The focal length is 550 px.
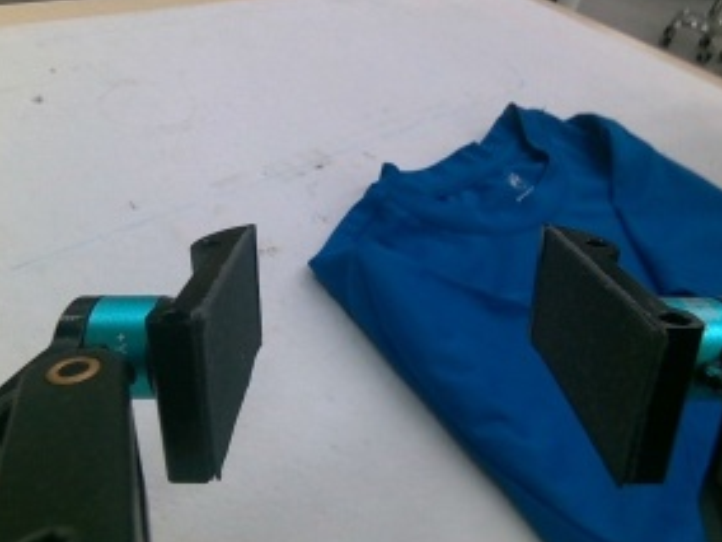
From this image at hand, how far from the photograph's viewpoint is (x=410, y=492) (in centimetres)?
16.8

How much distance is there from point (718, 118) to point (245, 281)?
20.78 inches

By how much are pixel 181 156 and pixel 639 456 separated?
245 mm

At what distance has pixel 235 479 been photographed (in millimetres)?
158

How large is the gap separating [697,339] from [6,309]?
0.649 ft

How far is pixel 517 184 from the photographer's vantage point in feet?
1.002

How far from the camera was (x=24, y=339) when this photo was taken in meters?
0.176

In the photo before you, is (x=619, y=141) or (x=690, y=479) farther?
(x=619, y=141)

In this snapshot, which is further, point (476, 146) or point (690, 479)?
point (476, 146)

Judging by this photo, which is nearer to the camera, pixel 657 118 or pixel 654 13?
pixel 657 118

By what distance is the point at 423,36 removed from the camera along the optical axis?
48.6 centimetres

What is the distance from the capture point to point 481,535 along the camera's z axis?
0.163 m

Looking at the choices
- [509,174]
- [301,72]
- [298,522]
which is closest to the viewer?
[298,522]

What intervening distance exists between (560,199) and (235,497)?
23.5cm

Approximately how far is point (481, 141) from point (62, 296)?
0.244m

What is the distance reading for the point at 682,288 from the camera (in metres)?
0.265

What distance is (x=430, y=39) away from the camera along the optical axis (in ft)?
1.578

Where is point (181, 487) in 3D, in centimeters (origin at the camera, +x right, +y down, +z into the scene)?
(-5.0, 6.0, 15.3)

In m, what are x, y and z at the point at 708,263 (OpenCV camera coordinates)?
(0.178, -0.004, 0.287)

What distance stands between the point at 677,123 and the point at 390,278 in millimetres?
371

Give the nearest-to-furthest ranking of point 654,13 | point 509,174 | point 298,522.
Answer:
1. point 298,522
2. point 509,174
3. point 654,13

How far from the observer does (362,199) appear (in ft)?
0.849

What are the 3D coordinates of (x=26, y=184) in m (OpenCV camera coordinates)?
(-0.144, -0.037, 0.231)
